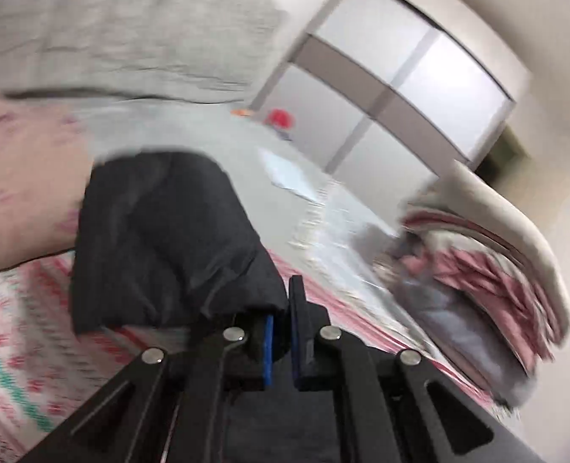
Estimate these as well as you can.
How far does the camera sit from the spot at pixel x=280, y=210? Spell it out. Seventy centimetres
How far does the camera sit from the spot at pixel x=406, y=62? Spell it out. One hundred thirty-six centimetres
How far does the camera sit from the spot at pixel x=418, y=257? Spell it out. Sixty-two centimetres
How far does the camera sit from the spot at pixel x=490, y=227? Spell it out. Fifty-six centimetres
How far does the camera sit from the spot at pixel x=275, y=158? Spell it out. One hundred centimetres
How far does the camera sit from the spot at pixel x=480, y=255? Spell it out. Fifty-five centimetres
Estimate the distance between the camera and the spot at pixel x=477, y=281. Spell it out. Fifty-six centimetres
